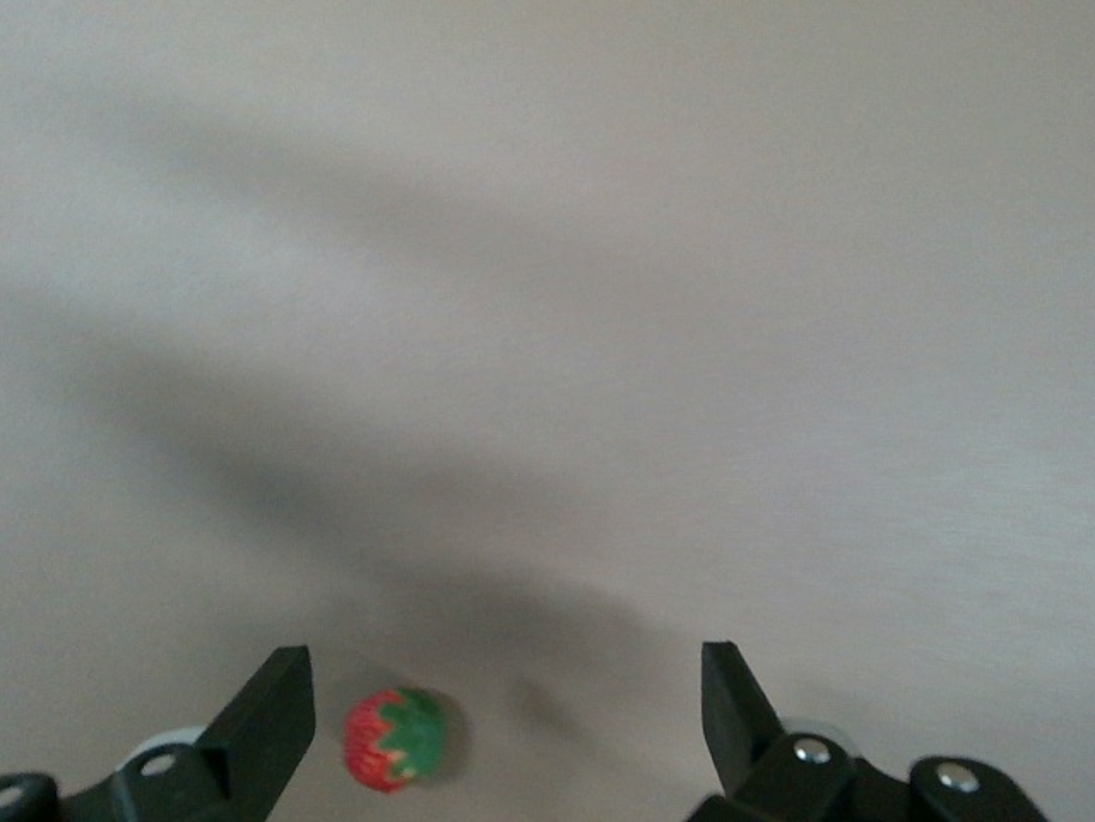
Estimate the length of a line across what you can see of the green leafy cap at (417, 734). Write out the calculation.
Physical size ≈ 2.1 cm
Endpoints: (386, 733), (446, 736)
Size in the image = √((446 - 386)² + (736 - 733)²) = 60 px
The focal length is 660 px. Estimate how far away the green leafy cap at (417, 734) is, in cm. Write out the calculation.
Depth = focal length × physical size / size in the image = 660 × 2.1 / 60 = 23.1 cm
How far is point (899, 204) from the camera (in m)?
0.229
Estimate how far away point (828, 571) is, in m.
0.215
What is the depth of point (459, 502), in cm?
24.0
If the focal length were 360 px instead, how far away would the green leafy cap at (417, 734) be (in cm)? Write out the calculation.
Depth = focal length × physical size / size in the image = 360 × 2.1 / 60 = 12.6 cm
